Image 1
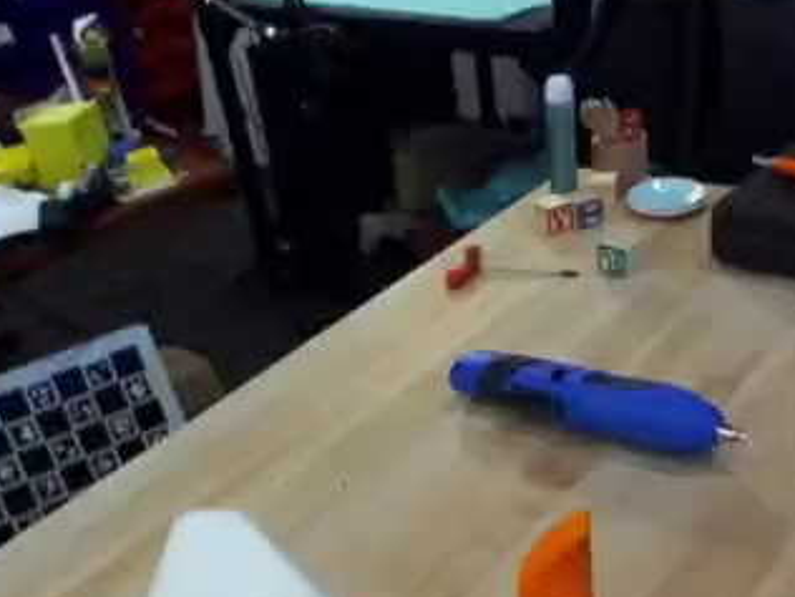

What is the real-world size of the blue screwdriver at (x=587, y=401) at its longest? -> About 22.0 centimeters.
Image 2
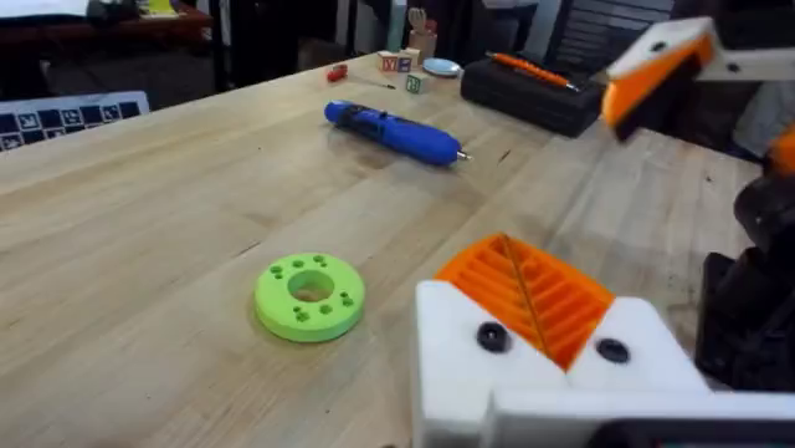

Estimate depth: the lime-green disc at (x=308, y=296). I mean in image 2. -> Around 38.4 centimeters.
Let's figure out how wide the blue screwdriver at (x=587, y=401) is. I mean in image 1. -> Somewhere near 4.8 centimeters.
